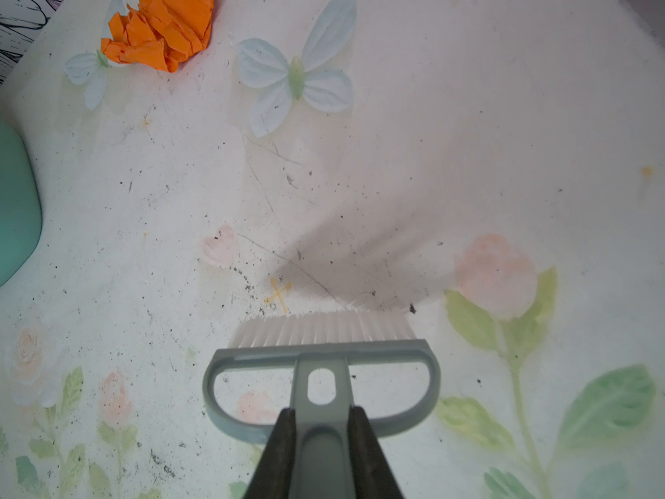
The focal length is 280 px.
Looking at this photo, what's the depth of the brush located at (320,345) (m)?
0.120 m
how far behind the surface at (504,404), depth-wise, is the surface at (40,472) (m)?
0.118 m
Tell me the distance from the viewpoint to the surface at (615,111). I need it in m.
0.157 m
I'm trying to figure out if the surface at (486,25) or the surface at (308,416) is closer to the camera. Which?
the surface at (308,416)
